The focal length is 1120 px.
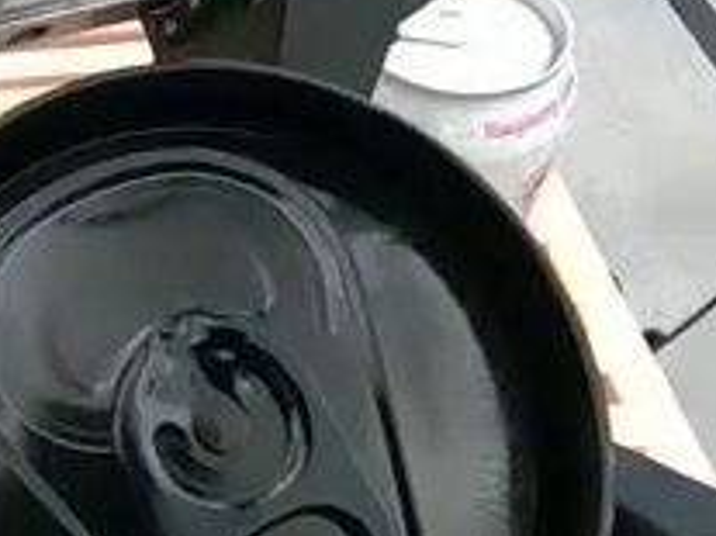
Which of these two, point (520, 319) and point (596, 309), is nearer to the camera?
point (520, 319)

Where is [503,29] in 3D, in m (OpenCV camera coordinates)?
(0.033, -0.058, 0.287)

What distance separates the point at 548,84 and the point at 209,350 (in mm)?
208

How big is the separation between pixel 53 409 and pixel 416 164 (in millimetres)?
34

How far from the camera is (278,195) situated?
0.088 metres

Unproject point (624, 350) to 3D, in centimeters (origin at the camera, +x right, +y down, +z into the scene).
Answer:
(8.0, 2.6, 38.7)

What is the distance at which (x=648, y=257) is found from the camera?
5.976 ft

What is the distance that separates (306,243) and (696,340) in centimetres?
171.9

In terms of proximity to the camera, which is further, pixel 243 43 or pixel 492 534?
pixel 243 43

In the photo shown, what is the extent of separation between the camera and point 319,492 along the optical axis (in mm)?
80

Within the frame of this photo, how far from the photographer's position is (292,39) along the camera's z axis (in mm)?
157

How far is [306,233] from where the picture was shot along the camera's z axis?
0.088 m

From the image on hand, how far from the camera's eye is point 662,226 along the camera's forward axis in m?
1.862

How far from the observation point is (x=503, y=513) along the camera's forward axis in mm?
88

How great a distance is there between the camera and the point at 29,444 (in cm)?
7.9

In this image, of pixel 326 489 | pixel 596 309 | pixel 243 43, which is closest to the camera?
pixel 326 489

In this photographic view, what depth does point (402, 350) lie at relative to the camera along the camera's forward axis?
0.088 metres

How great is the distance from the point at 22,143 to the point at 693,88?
82.67 inches

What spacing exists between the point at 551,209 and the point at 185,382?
350 millimetres

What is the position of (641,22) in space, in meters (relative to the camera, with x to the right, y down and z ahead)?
(0.487, -0.442, 2.185)

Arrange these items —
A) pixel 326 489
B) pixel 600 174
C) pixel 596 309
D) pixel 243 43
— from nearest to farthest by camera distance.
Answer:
pixel 326 489 → pixel 243 43 → pixel 596 309 → pixel 600 174

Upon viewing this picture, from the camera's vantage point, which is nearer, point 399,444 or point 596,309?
point 399,444
